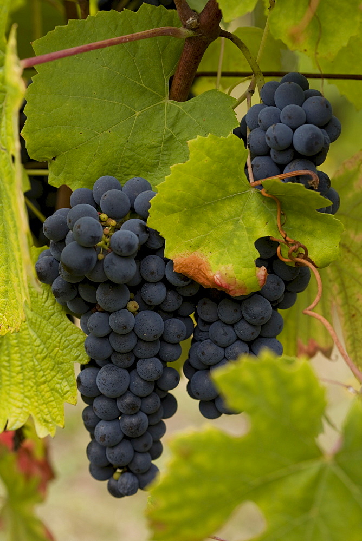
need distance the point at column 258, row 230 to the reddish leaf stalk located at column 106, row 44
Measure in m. 0.103 m
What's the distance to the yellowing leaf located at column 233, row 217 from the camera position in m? 0.337 m
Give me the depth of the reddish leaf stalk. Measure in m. 0.321 m
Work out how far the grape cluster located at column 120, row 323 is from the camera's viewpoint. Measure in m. 0.337 m
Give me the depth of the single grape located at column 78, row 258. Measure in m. 0.318 m
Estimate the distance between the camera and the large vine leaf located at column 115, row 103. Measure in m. 0.360 m
